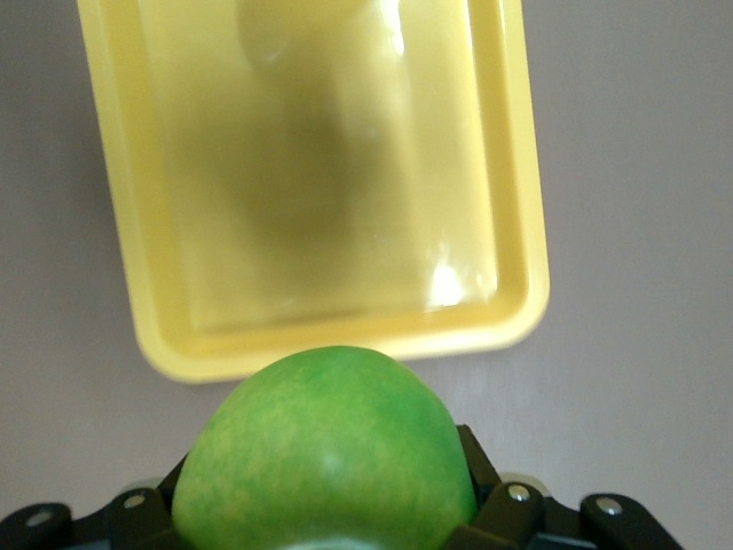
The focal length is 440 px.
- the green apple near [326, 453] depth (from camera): 97 millimeters
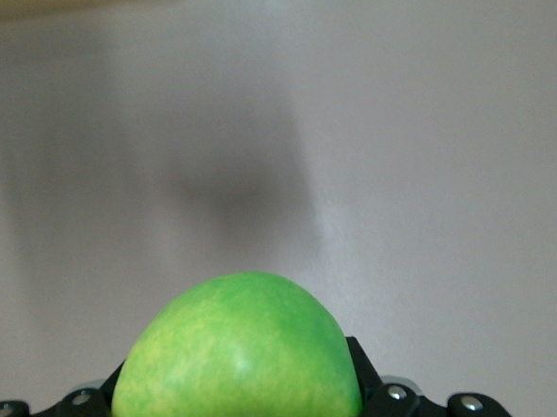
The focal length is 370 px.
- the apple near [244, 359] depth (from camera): 95 millimeters
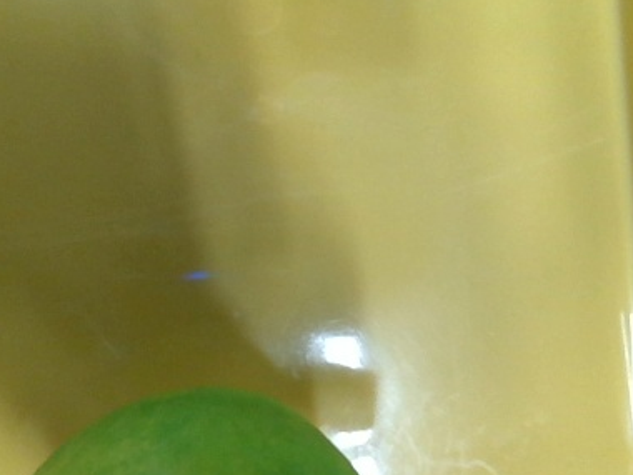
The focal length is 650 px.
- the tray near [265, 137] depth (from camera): 190 millimeters
